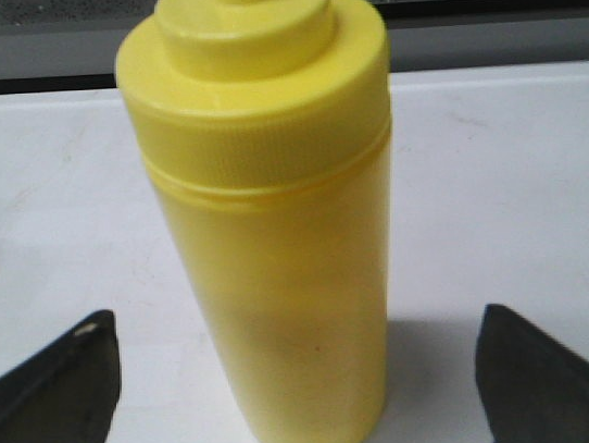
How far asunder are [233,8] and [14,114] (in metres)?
0.37

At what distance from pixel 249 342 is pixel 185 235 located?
1.72 inches

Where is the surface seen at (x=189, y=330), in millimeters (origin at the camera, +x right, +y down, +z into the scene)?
(-51, 52, 262)

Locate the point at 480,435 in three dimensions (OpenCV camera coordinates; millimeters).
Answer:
(73, 84, 215)

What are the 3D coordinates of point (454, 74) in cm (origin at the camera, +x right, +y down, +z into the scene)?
(11.8, -10.8, 39.0)

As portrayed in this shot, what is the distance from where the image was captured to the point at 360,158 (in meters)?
0.12

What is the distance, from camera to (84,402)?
0.10m

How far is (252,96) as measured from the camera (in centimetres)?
10.1

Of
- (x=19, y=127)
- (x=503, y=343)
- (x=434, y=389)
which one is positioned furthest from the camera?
(x=19, y=127)

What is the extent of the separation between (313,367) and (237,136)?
0.286 feet

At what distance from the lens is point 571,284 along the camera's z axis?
259mm

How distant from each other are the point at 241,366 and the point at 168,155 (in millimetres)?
86

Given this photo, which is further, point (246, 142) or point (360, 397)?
point (360, 397)

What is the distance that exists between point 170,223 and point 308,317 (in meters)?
0.04

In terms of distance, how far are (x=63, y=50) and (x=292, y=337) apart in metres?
0.36

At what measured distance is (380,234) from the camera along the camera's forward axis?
0.14 meters

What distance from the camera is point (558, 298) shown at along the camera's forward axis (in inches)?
9.99

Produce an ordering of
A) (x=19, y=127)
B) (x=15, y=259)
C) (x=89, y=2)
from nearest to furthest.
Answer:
(x=15, y=259)
(x=89, y=2)
(x=19, y=127)

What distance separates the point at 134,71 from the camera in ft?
0.36

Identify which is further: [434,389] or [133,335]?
[133,335]

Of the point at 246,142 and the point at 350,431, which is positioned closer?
the point at 246,142

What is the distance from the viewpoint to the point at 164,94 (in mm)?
104

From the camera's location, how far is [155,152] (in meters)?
0.11
